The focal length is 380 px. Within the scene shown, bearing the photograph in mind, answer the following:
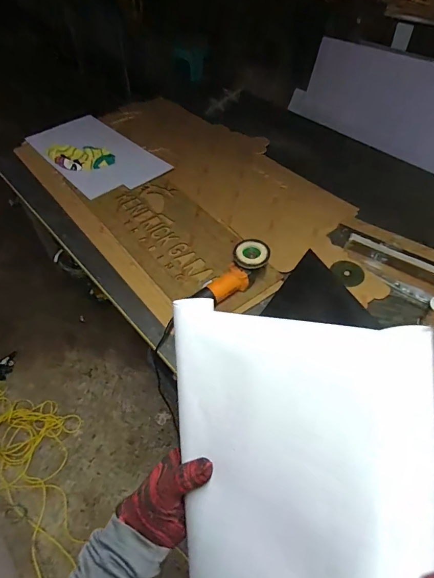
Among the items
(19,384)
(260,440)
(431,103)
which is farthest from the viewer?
(431,103)

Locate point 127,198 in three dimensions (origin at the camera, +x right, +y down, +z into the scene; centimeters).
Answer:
(-32.1, -32.3, 136.3)

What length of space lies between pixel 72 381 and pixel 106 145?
1.072 metres

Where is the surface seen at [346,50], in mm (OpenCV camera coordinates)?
(735, -1349, 2154)

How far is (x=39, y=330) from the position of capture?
1929 mm

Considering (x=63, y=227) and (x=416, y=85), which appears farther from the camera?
(x=416, y=85)

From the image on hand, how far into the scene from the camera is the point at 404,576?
30.2cm

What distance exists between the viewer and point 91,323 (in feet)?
6.331

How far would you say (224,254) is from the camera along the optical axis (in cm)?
116.6

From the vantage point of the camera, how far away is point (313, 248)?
1166 millimetres

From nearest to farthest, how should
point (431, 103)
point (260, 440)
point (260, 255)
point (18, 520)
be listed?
point (260, 440) < point (260, 255) < point (18, 520) < point (431, 103)

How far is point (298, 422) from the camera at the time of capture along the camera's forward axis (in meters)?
0.329

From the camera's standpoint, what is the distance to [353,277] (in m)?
1.080

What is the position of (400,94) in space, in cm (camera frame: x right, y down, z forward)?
(100.3, -106.8, 207.7)

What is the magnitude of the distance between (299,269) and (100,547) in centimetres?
79.5

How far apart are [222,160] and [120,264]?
1.910ft

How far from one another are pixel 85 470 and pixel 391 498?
147.6 cm

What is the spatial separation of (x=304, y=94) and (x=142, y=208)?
1589 millimetres

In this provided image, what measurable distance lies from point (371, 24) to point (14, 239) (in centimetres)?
228.8

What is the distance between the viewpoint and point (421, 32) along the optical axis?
6.211 feet

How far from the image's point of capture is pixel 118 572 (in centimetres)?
38.2

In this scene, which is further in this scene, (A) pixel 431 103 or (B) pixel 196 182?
(A) pixel 431 103

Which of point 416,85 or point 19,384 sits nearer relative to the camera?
point 19,384
